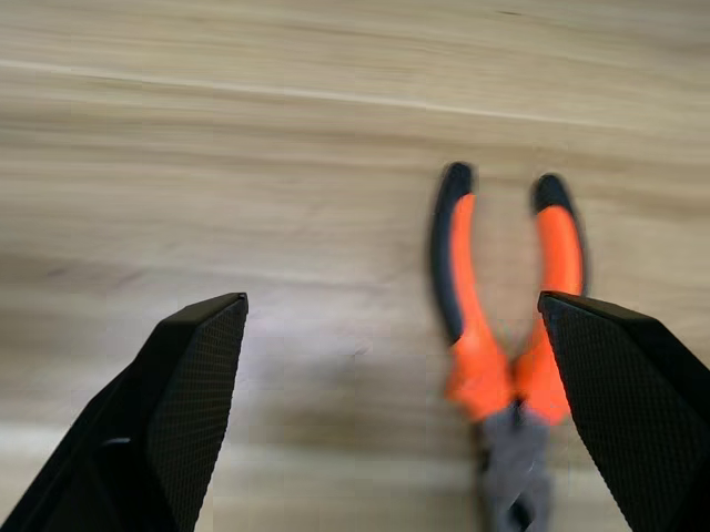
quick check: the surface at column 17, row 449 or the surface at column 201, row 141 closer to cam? The surface at column 17, row 449.
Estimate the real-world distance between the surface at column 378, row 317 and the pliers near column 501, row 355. About 4.8 cm.
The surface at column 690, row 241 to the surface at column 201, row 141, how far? About 21.8 cm.
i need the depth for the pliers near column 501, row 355 About 16.4 cm.
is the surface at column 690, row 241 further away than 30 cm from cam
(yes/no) No.
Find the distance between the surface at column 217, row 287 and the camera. About 16.9 cm.
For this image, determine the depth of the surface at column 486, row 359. About 16.0 cm.
